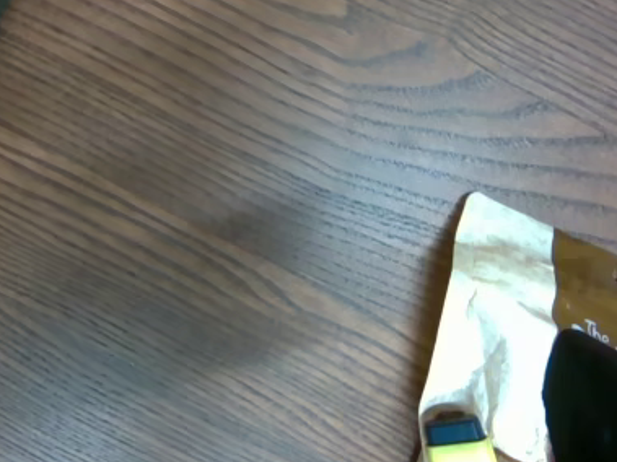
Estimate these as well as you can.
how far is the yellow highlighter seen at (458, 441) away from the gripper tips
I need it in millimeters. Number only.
161

